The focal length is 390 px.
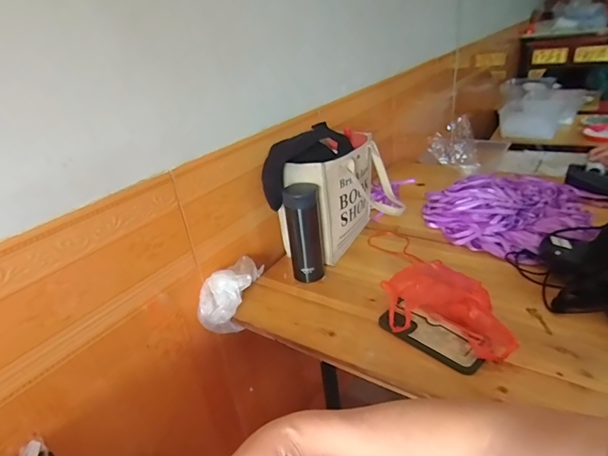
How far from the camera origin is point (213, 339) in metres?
0.775

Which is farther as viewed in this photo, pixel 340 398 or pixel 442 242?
pixel 340 398

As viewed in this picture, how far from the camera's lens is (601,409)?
0.488m

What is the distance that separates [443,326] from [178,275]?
45.4 cm

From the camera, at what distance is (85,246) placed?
0.541 m

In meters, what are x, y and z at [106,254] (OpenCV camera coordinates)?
(-0.287, 0.039, 0.567)

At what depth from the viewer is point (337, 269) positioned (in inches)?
32.39

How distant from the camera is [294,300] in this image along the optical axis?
73.8cm

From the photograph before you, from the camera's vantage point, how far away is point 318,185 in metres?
0.747

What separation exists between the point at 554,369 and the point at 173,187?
63.3cm

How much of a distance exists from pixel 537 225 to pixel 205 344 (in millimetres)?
702

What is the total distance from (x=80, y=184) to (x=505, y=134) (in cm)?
265.0

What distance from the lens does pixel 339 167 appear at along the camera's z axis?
0.747m

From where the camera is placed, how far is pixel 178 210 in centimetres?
66.1

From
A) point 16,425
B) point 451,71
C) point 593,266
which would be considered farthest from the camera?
point 451,71

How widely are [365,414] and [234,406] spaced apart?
0.595m

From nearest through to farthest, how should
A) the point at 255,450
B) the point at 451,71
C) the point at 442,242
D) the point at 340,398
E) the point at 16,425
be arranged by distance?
the point at 255,450, the point at 16,425, the point at 442,242, the point at 340,398, the point at 451,71

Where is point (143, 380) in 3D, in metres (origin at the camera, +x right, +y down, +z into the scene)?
(-0.276, 0.262, 0.671)

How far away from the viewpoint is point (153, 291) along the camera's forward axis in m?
0.647

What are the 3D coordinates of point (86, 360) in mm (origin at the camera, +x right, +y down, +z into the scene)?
(-321, 195, 574)

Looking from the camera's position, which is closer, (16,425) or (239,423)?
(16,425)

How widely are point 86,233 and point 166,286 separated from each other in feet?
0.585

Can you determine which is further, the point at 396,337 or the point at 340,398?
the point at 340,398
